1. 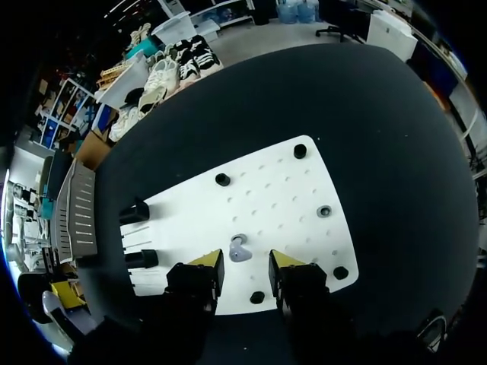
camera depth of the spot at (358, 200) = 133 mm
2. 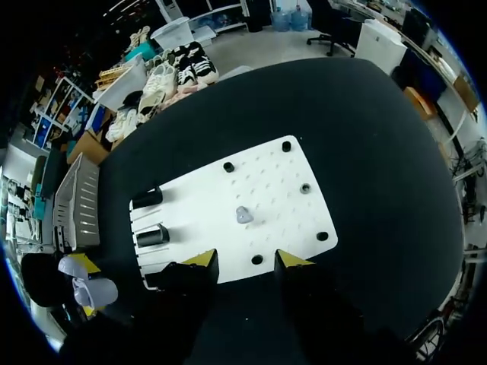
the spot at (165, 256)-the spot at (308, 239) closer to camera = the spot at (308, 239)
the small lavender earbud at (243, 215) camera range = 164 mm
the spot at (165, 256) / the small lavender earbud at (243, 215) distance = 140 mm
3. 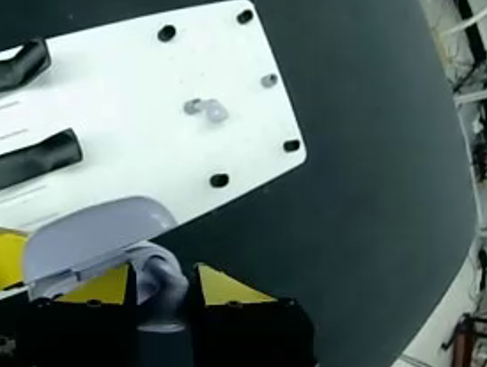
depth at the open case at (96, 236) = 95 mm
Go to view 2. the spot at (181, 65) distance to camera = 601 mm
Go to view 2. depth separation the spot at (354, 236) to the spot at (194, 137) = 81 mm
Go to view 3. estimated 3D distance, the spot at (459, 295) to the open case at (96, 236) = 2925 mm
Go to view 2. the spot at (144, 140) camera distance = 280 mm
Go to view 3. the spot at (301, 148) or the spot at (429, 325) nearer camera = the spot at (301, 148)
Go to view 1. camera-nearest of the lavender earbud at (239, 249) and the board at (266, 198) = the lavender earbud
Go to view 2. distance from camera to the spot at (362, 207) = 175 mm
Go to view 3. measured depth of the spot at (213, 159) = 292 mm
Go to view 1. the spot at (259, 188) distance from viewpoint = 154 mm
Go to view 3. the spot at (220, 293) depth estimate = 99 mm
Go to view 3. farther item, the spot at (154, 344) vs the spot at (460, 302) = the spot at (460, 302)
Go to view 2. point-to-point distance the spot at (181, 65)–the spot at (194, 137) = 716 mm
